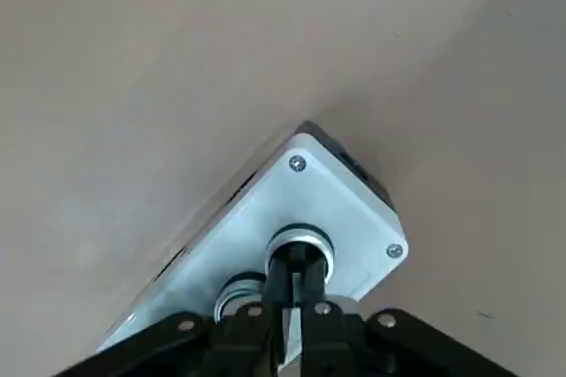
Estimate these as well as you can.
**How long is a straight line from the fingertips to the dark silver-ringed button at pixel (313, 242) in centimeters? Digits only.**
1.3

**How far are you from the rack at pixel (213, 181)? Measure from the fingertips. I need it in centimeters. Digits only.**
not in view

